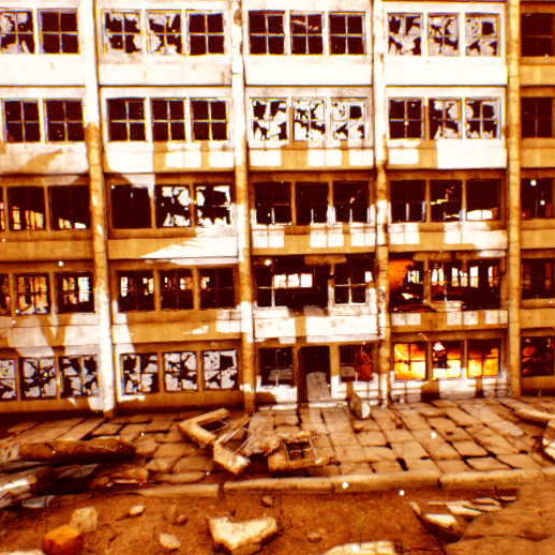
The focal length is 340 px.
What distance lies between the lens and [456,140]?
12553mm

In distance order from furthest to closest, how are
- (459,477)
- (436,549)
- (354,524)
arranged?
(459,477) > (354,524) > (436,549)

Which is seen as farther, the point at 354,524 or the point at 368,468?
the point at 368,468

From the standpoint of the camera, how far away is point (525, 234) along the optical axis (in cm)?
1236

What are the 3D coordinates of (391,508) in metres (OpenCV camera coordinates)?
(2.34, 4.72, 6.63)

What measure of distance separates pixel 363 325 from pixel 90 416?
1049cm

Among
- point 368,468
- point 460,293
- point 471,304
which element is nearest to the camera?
point 368,468

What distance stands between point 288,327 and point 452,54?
1479cm

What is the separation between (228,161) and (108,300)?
651 cm

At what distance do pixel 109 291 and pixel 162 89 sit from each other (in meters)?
7.39

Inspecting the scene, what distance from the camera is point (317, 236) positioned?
12495 mm

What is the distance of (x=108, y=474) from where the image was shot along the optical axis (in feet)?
26.4

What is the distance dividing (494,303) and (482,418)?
7.88 metres

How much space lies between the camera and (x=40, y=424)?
12.5m

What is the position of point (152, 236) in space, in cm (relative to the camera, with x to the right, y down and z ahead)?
(-441, -144, 1273)

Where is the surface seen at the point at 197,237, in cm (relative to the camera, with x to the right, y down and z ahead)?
(-282, -142, 1270)

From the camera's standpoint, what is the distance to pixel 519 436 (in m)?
9.32

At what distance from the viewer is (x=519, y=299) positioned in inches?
491

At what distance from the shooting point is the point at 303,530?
6026 millimetres

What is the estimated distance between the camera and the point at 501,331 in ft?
40.9

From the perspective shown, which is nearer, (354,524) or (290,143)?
(354,524)

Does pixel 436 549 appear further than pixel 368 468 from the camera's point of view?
No

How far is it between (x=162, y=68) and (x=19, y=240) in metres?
7.84
